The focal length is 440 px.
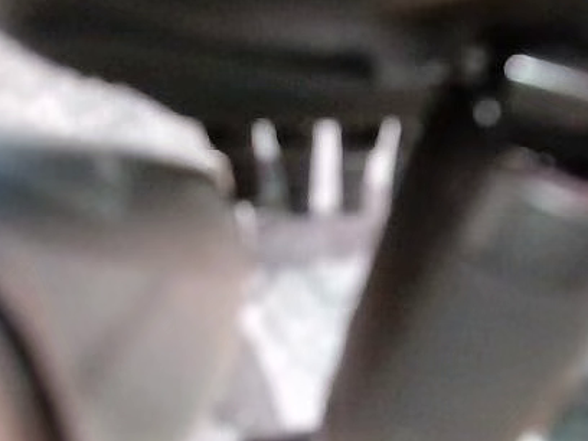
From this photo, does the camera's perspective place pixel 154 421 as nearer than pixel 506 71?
No

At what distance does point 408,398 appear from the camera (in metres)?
0.07

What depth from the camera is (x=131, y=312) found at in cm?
8.5

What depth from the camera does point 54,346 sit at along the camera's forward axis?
0.225 ft

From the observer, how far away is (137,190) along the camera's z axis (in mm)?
104

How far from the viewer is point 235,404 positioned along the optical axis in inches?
19.82

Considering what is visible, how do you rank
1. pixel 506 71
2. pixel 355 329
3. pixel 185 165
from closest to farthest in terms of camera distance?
pixel 506 71 < pixel 355 329 < pixel 185 165

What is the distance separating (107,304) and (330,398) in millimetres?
44

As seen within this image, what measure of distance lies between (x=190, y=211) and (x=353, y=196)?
0.05m

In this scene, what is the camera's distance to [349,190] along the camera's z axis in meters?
0.14

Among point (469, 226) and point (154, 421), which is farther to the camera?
point (154, 421)

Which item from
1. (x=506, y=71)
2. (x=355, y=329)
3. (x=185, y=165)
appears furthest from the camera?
(x=185, y=165)

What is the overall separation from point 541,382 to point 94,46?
0.246 ft

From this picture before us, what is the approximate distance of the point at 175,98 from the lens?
0.231 feet

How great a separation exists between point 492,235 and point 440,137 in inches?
0.58

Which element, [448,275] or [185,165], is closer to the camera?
[448,275]

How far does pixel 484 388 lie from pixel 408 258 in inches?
0.86

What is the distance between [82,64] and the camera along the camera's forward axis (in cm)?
6.6

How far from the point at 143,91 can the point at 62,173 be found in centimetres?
3.5

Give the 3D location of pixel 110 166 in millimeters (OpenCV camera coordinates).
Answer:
(-40, -12, 102)

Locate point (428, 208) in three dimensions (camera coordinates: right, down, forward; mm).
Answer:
(18, -2, 56)

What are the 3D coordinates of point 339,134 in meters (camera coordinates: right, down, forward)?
(0.011, -0.021, 0.109)

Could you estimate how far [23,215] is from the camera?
7.9 centimetres
